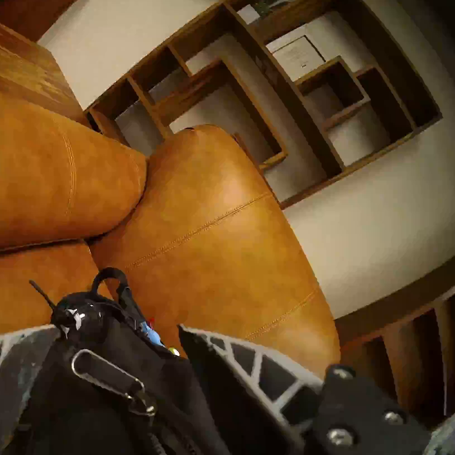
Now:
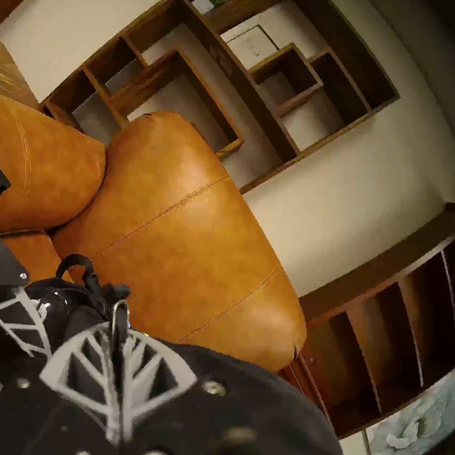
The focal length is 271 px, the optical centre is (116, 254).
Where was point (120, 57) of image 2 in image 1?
[164, 66]
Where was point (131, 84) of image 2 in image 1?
[175, 93]
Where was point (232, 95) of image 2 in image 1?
[278, 106]
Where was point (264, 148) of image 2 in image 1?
[309, 162]
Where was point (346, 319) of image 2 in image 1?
[381, 344]
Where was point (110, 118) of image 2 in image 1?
[153, 126]
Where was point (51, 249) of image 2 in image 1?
[90, 258]
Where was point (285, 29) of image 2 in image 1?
[332, 41]
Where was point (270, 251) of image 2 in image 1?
[309, 272]
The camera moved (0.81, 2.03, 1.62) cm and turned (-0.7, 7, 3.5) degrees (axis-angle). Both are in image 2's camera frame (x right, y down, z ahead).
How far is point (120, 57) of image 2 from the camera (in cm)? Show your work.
Match in image 1: (164, 66)
Lens distortion: too large to triangulate
Depth by eye ≈ 153.6 cm
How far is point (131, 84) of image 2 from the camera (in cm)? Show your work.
Match in image 1: (175, 93)
Lens distortion: too large to triangulate
Depth by eye ≈ 139.9 cm
